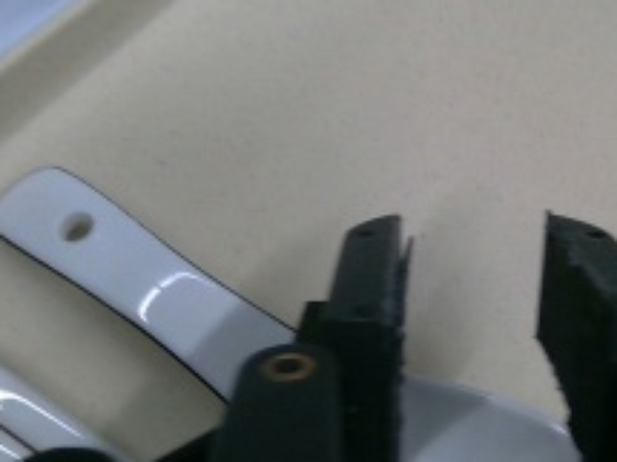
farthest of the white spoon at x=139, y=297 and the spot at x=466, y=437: the white spoon at x=139, y=297
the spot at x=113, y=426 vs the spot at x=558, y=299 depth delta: 39 millimeters
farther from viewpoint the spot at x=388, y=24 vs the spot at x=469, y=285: the spot at x=388, y=24
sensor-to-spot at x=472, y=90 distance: 160 millimeters
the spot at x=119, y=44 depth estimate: 155 millimeters
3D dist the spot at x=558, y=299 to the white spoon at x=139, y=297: 85 millimeters
